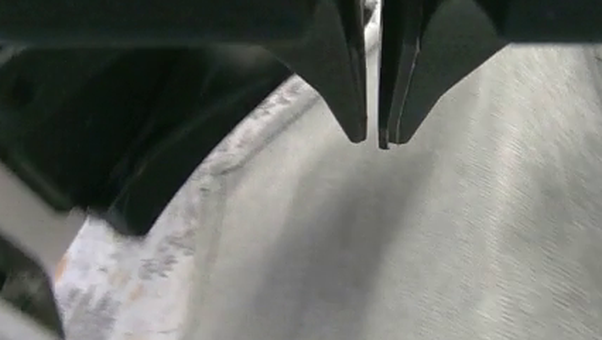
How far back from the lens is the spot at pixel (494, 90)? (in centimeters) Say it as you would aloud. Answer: twenty-one centimetres
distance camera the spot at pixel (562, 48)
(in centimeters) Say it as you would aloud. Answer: nineteen centimetres
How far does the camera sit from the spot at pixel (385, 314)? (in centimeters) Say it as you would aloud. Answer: twenty centimetres
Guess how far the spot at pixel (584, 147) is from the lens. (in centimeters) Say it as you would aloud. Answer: sixteen centimetres
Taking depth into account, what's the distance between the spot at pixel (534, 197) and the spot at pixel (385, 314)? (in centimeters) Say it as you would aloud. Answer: six centimetres
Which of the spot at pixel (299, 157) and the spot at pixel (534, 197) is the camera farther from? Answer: the spot at pixel (299, 157)
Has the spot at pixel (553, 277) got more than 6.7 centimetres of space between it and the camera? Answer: yes
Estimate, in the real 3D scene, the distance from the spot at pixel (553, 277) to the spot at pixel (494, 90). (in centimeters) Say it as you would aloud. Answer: eight centimetres
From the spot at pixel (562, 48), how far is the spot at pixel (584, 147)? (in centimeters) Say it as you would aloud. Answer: four centimetres
